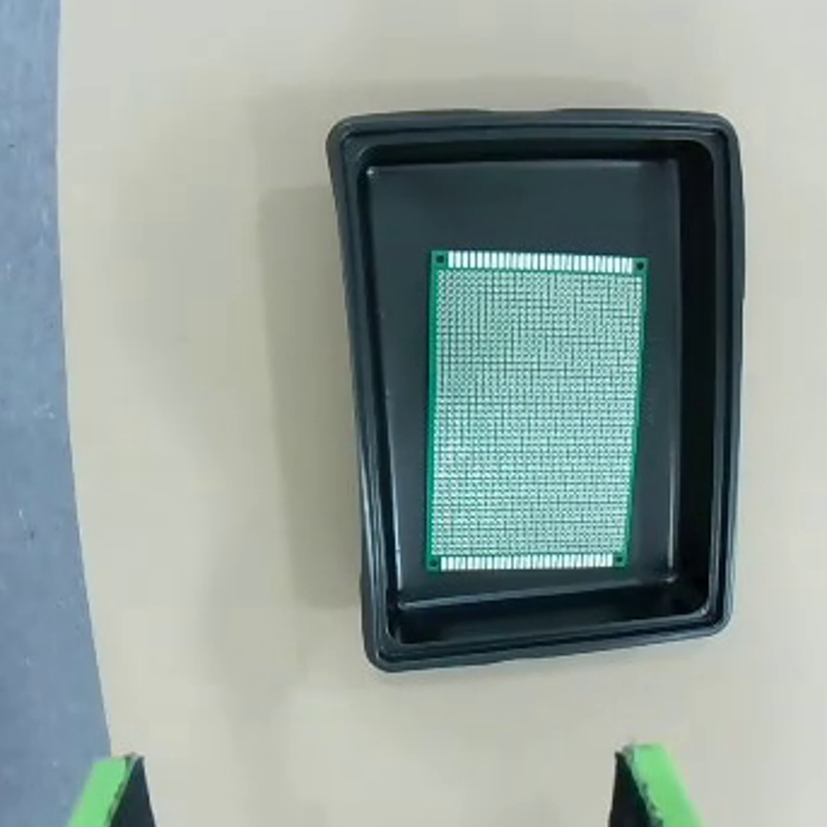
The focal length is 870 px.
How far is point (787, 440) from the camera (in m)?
0.326
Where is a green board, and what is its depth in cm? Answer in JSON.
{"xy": [534, 333], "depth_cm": 30.6}
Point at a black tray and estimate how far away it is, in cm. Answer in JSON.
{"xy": [640, 184], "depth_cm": 29.0}
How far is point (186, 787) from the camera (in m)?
0.355
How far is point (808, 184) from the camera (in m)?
0.295
